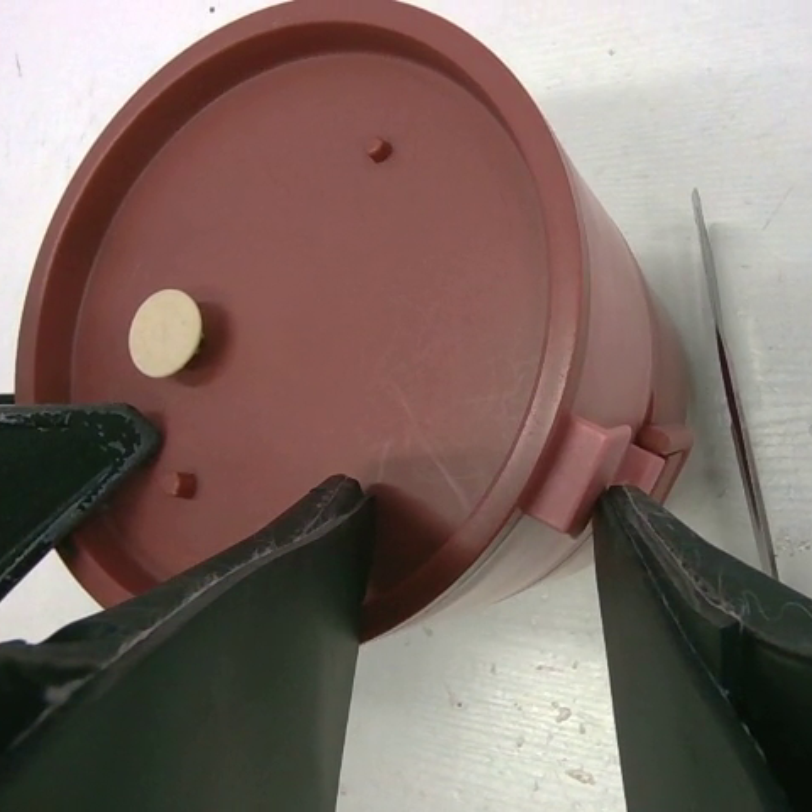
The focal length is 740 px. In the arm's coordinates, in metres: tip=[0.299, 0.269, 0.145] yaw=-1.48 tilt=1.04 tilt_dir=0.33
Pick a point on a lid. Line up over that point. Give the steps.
Lid: at (320, 186)
Going straight down, the gripper lands at: (482, 494)
Error right in the picture: about -0.035 m
Error up in the picture: about 0.067 m
Picture right, in the arm's axes = (cos(yaw), sin(yaw)) = (cos(-1.48), sin(-1.48)) = (0.091, -0.996)
Picture up, in the arm's axes = (-sin(yaw), cos(yaw)) = (0.996, 0.091)
Move = error right * picture right + error up * picture up = -0.035 * (0.091, -0.996) + 0.067 * (0.996, 0.091) = (0.064, 0.041) m
New position = tip + move = (0.299, 0.269) + (0.064, 0.041) = (0.363, 0.310) m
Length of the move = sqrt(0.064^2 + 0.041^2) = 0.076 m
Lined up before the move (within 0.02 m)? 0.076 >= 0.02, so no
